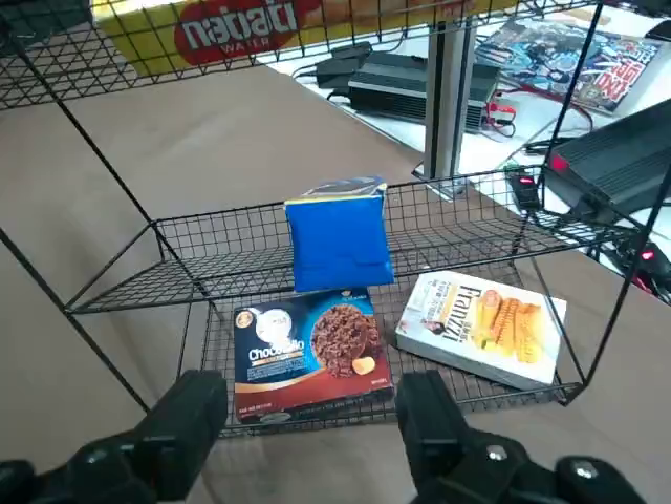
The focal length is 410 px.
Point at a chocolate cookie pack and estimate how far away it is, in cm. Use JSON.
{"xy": [308, 351], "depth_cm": 42.1}
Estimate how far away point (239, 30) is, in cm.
19.1
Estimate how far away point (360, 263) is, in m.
0.232
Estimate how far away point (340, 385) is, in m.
0.396
